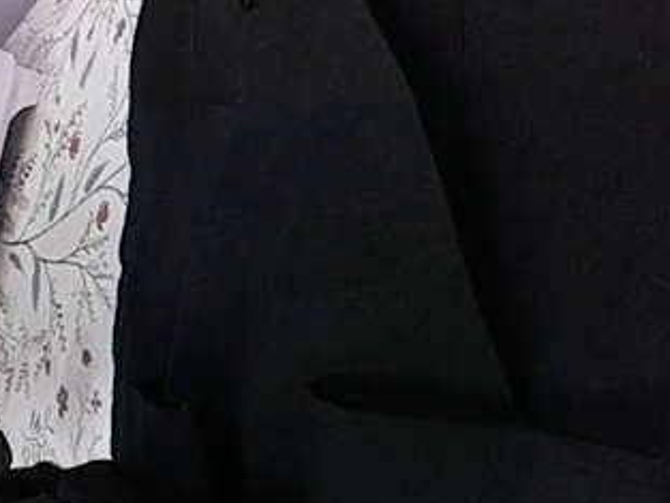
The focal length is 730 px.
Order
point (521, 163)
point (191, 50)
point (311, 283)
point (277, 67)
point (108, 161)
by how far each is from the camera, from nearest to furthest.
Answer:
point (521, 163) → point (311, 283) → point (277, 67) → point (191, 50) → point (108, 161)

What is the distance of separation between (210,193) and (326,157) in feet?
0.225

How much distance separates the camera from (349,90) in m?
0.208

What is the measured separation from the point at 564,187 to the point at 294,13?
0.102 meters

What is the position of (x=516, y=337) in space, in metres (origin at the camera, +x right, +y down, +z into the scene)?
(0.044, 0.021, 0.173)

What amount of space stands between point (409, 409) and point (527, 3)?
113 mm

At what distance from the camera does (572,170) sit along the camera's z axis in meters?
0.169

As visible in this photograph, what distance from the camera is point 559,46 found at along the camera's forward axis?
0.176 m

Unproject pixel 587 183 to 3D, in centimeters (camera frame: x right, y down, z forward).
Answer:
(6.0, -1.7, 16.6)

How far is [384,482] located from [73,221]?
0.939 ft

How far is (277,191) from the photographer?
227 millimetres

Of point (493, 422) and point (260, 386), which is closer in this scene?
point (493, 422)

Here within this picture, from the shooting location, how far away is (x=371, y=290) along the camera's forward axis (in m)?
0.196

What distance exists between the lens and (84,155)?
0.404 meters

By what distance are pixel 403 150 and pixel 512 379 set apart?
6.6 centimetres

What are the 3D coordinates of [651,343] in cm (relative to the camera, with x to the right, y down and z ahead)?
(6.9, 1.9, 14.8)

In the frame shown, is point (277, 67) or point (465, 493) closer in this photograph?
point (465, 493)

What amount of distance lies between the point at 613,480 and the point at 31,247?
1.332 ft

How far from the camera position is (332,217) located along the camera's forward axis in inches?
8.19

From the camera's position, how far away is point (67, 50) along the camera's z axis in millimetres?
468

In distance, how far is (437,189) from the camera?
0.182 meters

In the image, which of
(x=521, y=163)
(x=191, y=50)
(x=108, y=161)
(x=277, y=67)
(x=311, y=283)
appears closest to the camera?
(x=521, y=163)
